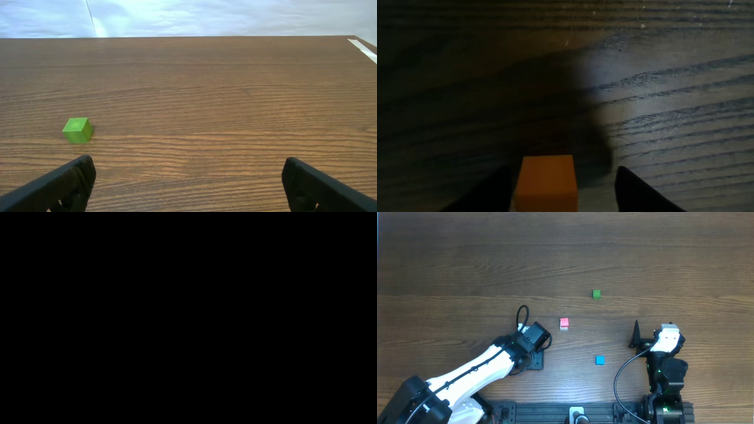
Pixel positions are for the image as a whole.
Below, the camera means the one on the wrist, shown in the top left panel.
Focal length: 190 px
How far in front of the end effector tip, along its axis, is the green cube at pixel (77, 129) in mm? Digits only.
145
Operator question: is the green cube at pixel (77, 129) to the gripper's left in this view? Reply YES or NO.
YES.
